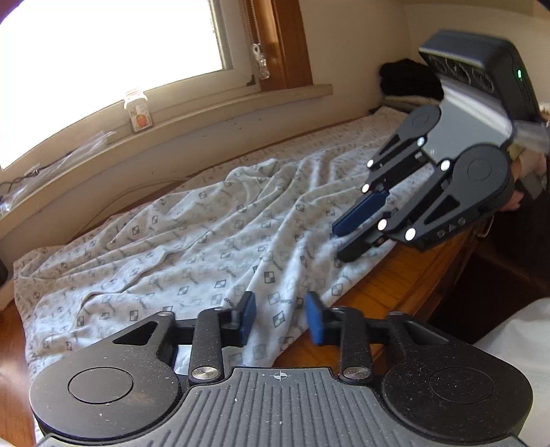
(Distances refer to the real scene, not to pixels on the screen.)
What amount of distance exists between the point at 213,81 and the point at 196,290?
0.50 m

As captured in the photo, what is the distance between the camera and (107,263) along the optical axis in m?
0.24

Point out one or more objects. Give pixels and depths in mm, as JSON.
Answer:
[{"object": "wooden counter", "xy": [388, 289], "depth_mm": 181}]

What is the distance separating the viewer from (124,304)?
19.0cm

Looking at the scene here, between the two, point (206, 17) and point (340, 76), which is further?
point (340, 76)

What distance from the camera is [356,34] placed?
567 mm

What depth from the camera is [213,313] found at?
102mm

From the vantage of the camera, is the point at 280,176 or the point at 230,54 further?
the point at 230,54

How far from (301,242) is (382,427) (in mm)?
175

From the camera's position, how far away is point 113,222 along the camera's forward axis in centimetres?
29.2

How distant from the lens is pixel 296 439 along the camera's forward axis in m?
0.04

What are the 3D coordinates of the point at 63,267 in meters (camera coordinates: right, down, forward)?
(-0.280, 0.045, 0.242)

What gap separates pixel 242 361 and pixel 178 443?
10.3 centimetres

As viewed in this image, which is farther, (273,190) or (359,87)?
(359,87)

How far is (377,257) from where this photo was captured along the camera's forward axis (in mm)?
201

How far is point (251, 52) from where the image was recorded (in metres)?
0.52

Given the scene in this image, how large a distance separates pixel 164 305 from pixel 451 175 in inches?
9.02

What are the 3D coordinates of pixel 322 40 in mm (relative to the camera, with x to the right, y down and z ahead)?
(101, -481, 515)
